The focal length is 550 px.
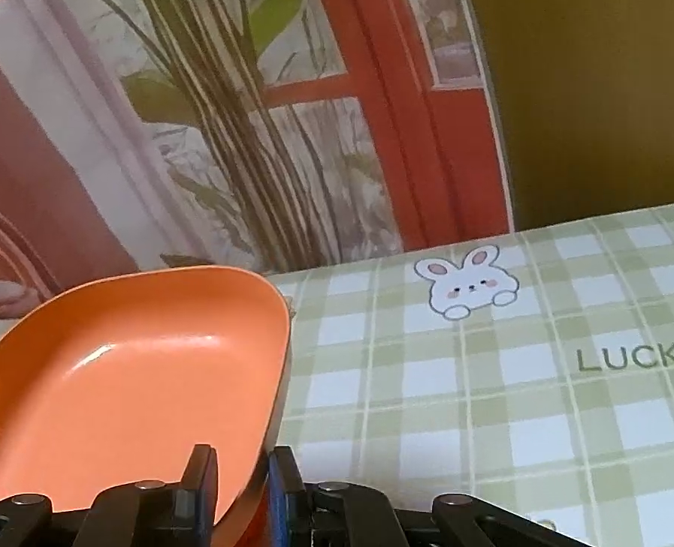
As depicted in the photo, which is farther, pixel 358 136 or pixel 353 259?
pixel 353 259

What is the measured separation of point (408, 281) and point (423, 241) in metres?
0.085

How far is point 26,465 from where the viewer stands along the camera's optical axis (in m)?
0.182

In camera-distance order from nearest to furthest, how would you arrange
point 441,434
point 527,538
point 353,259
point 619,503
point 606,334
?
point 527,538 < point 619,503 < point 441,434 < point 606,334 < point 353,259

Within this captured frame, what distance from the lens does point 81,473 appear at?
178mm

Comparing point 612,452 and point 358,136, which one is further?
point 358,136

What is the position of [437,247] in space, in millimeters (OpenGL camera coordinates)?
(92, 25, -514)

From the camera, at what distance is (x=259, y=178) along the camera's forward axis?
0.517 m

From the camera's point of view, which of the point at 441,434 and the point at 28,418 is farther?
the point at 441,434

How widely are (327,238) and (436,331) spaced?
0.184 m

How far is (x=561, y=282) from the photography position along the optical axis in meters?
0.409

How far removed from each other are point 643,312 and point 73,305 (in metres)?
0.357

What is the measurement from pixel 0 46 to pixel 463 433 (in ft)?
1.575

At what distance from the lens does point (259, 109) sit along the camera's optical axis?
1.537 feet

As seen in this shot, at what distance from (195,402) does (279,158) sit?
1.123 ft

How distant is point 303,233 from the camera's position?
55.4 cm

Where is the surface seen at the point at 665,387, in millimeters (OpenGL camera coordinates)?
(206, -63, -303)

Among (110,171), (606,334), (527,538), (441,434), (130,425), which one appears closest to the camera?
(527,538)

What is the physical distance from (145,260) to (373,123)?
289 millimetres

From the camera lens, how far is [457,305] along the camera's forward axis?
42.1 cm

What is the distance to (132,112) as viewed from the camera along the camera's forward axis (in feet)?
1.547

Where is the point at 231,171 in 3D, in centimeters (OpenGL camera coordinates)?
(-9.5, 9.5, -51.1)

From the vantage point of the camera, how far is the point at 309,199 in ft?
1.731
